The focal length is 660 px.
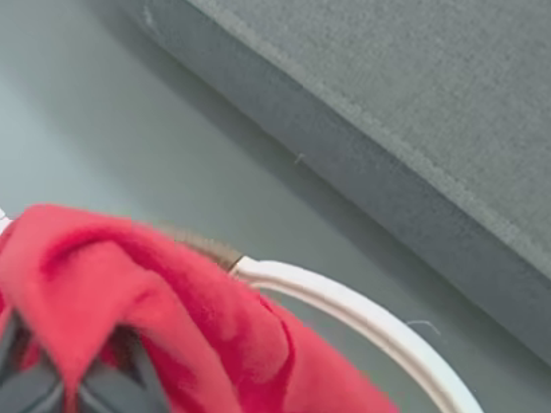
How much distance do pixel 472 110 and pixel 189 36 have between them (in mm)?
164

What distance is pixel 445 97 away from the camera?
1.073ft

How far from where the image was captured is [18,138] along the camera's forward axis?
392 mm

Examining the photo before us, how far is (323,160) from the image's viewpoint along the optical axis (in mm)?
401

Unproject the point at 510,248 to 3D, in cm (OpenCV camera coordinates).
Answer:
(10.1, 2.0, 34.8)

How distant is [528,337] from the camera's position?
0.384m

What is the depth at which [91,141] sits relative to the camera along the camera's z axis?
1.358ft

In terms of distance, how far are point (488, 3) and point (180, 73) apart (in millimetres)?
229

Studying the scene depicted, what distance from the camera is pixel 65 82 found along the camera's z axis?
0.434 meters

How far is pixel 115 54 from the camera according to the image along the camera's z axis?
46.8cm

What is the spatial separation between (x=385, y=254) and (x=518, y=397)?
104 mm

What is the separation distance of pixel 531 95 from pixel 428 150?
5.0 centimetres

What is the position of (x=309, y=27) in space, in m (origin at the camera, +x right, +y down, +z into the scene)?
(0.014, -0.085, 0.346)

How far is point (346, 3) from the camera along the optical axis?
33.1 cm

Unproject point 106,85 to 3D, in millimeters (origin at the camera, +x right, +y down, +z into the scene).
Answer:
(-111, -84, 447)

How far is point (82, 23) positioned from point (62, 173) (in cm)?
14.2

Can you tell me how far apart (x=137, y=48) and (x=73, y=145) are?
0.107m

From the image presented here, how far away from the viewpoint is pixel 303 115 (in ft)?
1.270
